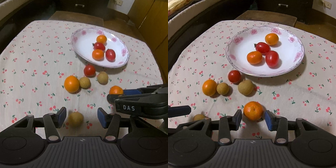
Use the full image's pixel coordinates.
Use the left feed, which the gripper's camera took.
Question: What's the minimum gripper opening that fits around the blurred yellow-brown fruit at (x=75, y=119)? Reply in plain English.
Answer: Approximately 1.2 in.

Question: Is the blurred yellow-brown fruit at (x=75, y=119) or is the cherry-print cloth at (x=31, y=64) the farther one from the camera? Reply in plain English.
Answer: The cherry-print cloth, it's more distant.

